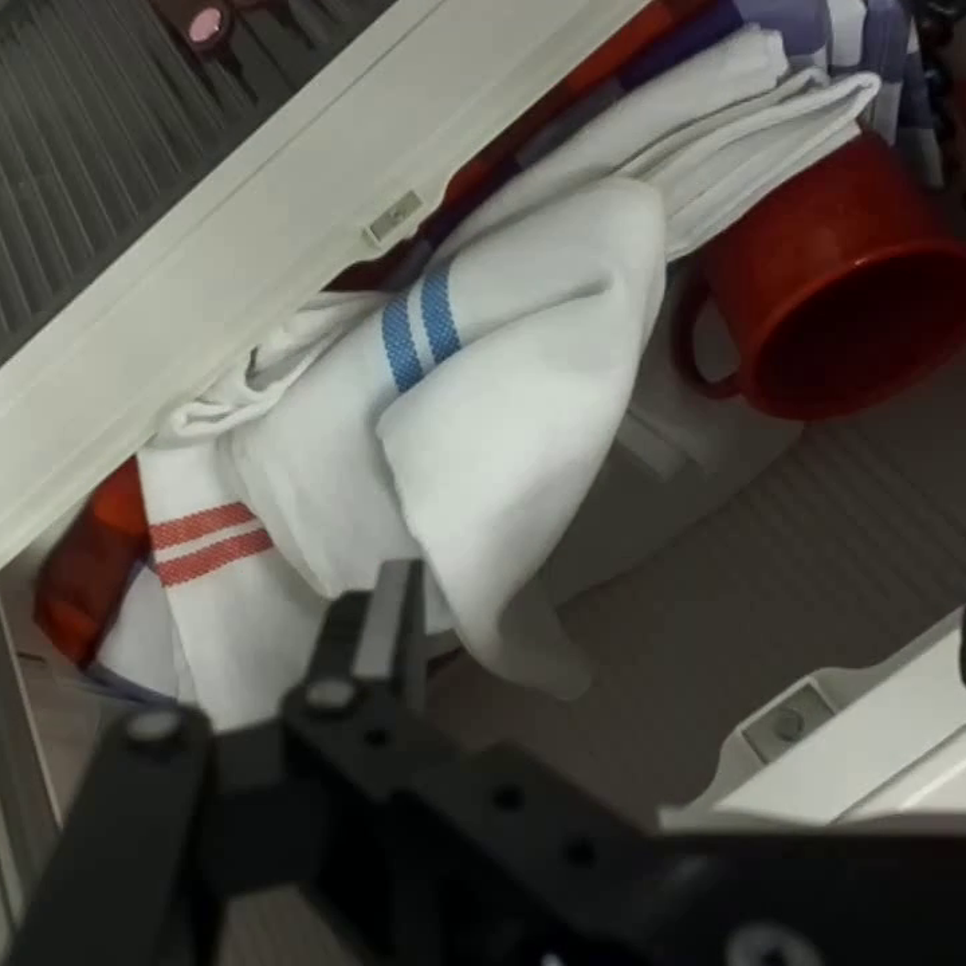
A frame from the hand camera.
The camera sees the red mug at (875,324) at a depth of 37 cm.
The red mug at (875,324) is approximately 10 cm in width.
